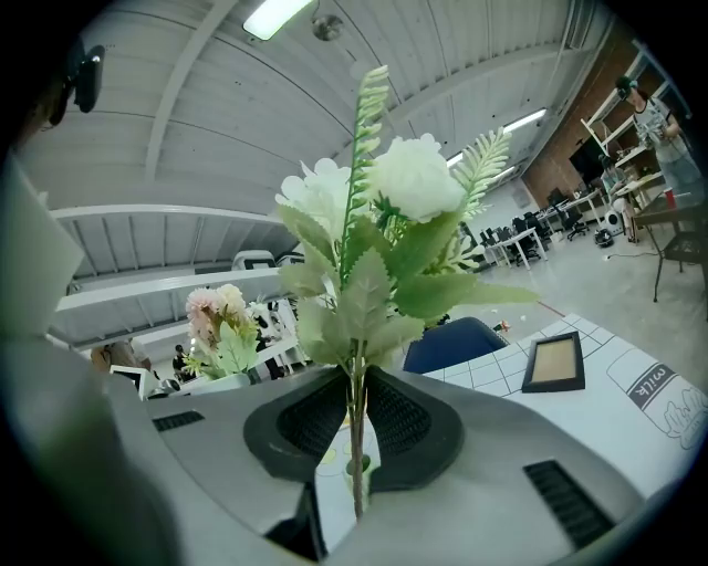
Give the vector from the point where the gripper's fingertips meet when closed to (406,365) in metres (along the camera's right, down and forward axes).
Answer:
(0.197, 0.260, 0.488)

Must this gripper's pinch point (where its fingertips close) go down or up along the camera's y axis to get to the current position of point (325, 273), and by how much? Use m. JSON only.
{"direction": "up", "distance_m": 0.060}

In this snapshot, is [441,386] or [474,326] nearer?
[441,386]

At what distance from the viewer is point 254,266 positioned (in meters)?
1.040

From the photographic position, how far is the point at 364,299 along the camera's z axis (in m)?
0.095

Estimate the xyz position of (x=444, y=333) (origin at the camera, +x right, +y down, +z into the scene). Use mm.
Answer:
(337, 189, 592)

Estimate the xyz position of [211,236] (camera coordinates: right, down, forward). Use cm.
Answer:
(-99.7, -33.3, 90.8)

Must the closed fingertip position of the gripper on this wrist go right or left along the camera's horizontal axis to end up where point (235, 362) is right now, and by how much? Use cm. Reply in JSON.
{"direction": "left", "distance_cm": 16.3}

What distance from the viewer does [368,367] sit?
0.316ft

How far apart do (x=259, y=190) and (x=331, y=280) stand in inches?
99.30

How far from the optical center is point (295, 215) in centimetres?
10.1

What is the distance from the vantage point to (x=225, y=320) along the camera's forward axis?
8.22 inches

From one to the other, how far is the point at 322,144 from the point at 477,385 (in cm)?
246.8

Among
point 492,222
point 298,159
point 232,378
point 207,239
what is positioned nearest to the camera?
point 232,378

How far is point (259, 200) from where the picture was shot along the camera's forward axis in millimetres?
2027

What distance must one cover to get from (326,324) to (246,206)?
269.9 centimetres

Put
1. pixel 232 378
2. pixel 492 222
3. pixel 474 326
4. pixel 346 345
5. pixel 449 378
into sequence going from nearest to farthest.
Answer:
pixel 346 345 → pixel 232 378 → pixel 449 378 → pixel 474 326 → pixel 492 222

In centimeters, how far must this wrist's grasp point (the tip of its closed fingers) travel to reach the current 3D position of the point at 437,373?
45.2

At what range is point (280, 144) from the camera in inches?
55.77

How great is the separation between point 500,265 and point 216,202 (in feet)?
21.396

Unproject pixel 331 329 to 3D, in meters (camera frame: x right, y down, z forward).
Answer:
(-0.015, 0.027, 0.096)

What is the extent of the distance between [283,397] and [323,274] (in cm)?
7.1

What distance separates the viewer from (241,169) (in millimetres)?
1452

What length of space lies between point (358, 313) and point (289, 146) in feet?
7.375

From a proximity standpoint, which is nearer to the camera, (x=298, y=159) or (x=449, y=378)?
(x=449, y=378)

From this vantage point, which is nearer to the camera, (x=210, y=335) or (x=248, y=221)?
(x=210, y=335)

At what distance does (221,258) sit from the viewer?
117.8 cm
